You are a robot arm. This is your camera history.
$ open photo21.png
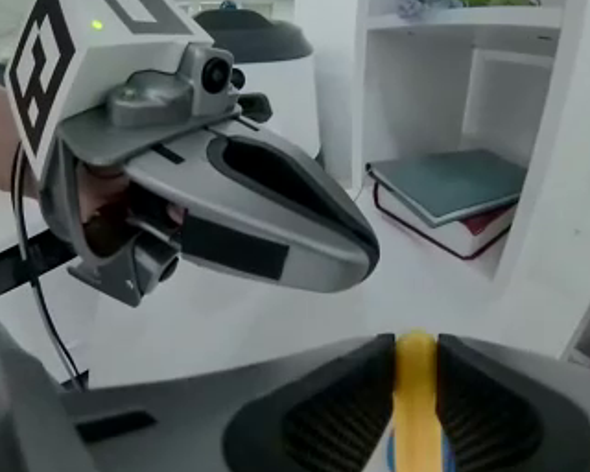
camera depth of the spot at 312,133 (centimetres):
82
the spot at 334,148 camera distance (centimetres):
100
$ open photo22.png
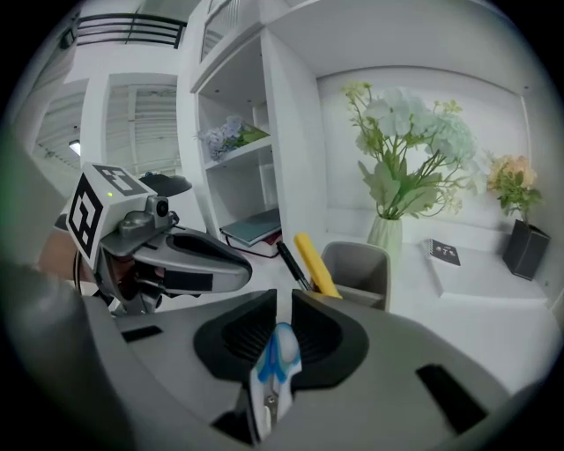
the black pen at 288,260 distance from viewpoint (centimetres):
14
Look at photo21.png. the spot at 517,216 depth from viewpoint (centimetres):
17
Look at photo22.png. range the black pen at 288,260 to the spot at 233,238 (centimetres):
21
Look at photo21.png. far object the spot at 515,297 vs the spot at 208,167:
spot at 515,297
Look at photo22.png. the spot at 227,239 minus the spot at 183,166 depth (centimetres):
-70
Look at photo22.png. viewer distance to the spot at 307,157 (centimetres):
26
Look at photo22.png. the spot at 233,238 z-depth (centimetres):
31
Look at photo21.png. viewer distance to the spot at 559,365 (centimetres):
5
